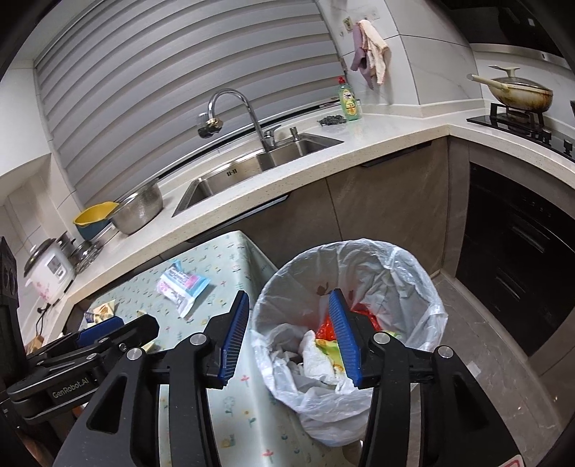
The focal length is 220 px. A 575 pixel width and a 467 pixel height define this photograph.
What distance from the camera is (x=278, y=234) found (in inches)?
23.88

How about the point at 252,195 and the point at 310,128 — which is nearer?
the point at 252,195

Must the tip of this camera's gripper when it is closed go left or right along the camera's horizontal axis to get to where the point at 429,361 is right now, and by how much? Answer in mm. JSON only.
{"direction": "right", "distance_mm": 55}

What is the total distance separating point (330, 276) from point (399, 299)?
0.13 meters

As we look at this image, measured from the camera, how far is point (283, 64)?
837mm

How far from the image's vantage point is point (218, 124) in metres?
0.64

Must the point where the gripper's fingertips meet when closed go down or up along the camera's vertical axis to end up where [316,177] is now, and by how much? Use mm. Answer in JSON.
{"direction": "up", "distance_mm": 194}

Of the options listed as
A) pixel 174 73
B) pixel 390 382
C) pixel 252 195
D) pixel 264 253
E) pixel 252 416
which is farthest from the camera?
pixel 174 73

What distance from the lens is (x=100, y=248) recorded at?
30.16 inches

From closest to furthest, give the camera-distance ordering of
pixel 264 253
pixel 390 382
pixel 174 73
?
pixel 390 382, pixel 264 253, pixel 174 73

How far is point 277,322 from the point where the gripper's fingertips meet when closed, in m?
0.22

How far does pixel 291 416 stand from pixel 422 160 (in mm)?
748

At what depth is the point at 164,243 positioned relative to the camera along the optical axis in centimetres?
52.1

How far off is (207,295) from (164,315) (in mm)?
104

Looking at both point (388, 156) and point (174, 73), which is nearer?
point (388, 156)

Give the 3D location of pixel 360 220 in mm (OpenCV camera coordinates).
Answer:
(219, -64, 651)

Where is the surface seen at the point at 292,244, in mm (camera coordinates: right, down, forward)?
(10, 8, 635)

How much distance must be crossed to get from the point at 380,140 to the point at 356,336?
0.60 meters

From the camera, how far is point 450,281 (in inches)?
35.31

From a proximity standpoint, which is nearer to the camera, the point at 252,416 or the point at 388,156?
the point at 252,416

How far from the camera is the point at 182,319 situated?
0.34 metres

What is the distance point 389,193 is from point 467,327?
73.8 centimetres

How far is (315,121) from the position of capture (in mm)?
983

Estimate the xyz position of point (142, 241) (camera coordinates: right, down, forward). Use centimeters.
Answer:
(-42.9, 0.1, 55.2)

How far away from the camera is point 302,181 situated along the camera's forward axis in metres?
0.53

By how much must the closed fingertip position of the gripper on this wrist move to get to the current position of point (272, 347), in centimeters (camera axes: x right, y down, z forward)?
(-2.2, 9.5, 12.7)

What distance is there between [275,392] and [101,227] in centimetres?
105.1
